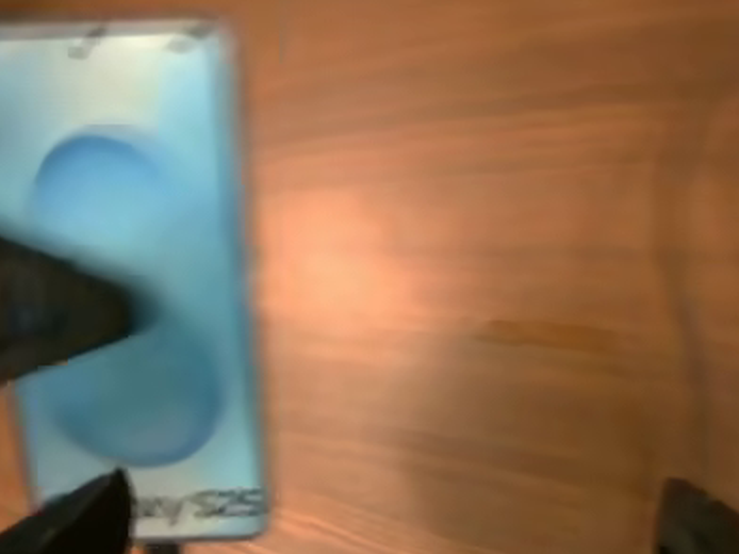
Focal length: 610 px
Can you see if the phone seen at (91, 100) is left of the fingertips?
Yes.
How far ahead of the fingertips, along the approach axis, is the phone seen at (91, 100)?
Approximately 8.3 cm.
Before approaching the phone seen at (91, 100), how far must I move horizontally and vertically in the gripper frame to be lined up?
7.5 cm to the left; 4.9 cm up.
